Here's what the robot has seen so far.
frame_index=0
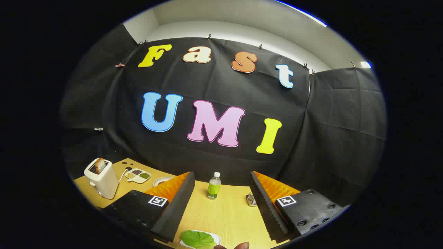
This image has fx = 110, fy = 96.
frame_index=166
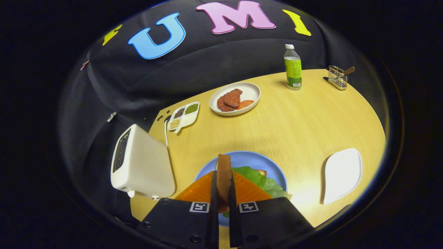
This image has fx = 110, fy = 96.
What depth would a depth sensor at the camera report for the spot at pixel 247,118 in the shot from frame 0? 76.6 centimetres
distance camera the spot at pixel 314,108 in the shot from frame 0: 75.1 centimetres
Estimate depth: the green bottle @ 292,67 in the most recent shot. 28.6 centimetres
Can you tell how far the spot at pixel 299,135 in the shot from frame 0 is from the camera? 81.5 centimetres
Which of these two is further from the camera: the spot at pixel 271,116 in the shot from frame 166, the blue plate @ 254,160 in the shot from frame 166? the spot at pixel 271,116 in the shot from frame 166
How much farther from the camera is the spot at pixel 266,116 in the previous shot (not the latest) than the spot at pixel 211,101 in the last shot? 32.7 centimetres
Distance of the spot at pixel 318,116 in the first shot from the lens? 71.1 centimetres
